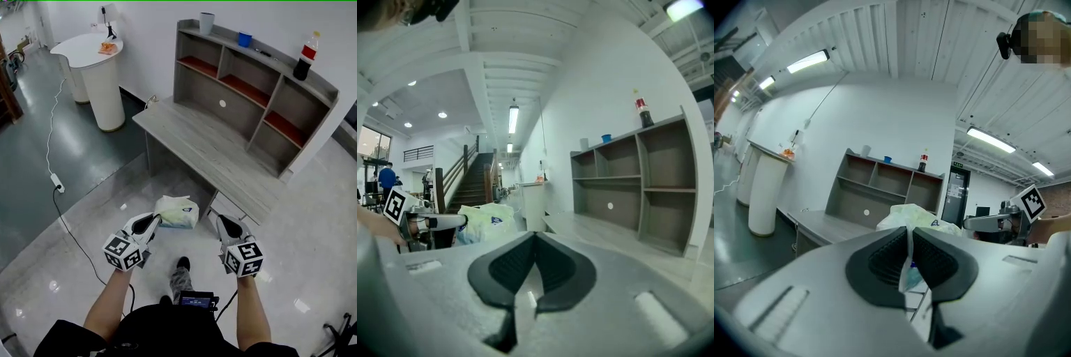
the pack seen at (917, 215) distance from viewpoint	5 inches
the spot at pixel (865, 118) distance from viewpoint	45 inches
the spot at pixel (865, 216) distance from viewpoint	36 inches
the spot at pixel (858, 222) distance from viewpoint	36 inches
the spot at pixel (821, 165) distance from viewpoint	43 inches
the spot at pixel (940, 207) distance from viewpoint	33 inches
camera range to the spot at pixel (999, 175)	112 inches
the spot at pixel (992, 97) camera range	39 inches
